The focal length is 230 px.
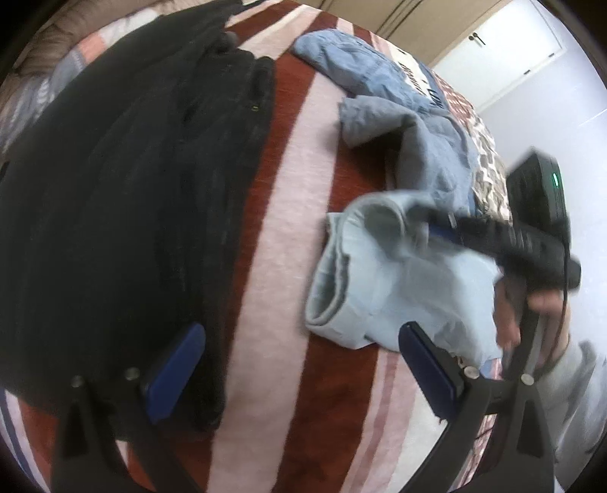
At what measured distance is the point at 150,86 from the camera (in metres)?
0.109

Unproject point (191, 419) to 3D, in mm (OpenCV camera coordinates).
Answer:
(-73, 106, 110)

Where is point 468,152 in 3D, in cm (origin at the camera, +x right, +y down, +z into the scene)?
(28.7, -18.2, 29.7)

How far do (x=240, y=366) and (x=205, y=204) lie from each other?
12.0 centimetres

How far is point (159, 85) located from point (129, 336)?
6.77 inches

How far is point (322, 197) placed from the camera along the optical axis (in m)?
0.233

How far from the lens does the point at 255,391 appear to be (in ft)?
0.509

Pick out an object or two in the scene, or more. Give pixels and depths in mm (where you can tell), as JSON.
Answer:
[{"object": "grey-blue garment", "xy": [414, 140], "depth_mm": 190}, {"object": "white door", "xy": [505, 49]}, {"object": "black clothes", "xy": [125, 197], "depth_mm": 96}]

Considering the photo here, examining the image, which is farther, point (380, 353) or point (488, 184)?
point (488, 184)

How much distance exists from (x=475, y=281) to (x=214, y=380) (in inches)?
14.25

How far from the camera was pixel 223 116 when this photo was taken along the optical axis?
6.32 inches

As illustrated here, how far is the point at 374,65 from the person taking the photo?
0.912 ft

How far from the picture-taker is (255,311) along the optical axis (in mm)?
175

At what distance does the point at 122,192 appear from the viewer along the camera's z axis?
0.096 meters

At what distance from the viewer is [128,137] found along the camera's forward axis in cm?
10.0

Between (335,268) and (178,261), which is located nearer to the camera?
(178,261)

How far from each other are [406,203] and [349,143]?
0.105m

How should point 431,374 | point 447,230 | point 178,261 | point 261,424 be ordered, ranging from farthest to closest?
1. point 447,230
2. point 261,424
3. point 178,261
4. point 431,374
